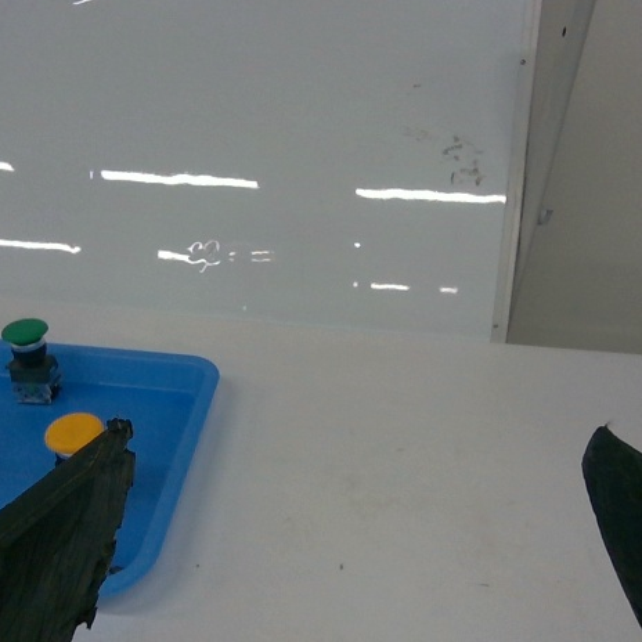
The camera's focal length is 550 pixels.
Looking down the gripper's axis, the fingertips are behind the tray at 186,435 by 26.9 cm.
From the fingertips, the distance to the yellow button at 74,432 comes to 33.7 cm.
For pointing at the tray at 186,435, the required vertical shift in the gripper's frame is down.
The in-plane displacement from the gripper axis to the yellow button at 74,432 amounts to 17.8 cm to the left and 18.9 cm down.
